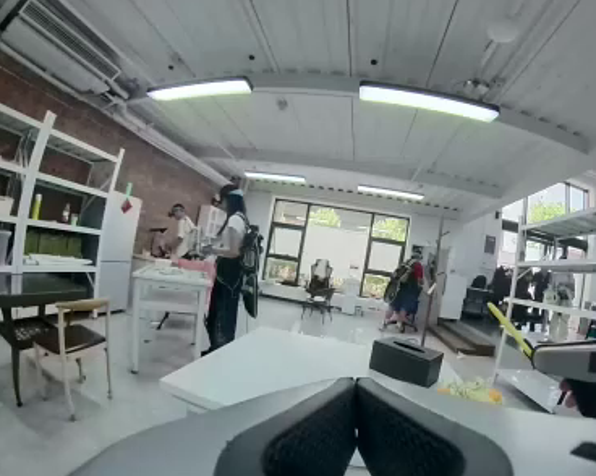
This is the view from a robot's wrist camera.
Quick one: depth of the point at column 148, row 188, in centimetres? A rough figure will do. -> 402 cm.
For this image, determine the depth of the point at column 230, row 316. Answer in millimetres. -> 2232 mm.
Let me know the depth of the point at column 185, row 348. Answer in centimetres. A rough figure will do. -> 239 cm.
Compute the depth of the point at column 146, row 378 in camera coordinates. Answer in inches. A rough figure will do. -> 67 in.
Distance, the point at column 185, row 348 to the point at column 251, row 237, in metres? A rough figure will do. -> 1.38 m.
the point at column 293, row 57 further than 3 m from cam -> Nope.
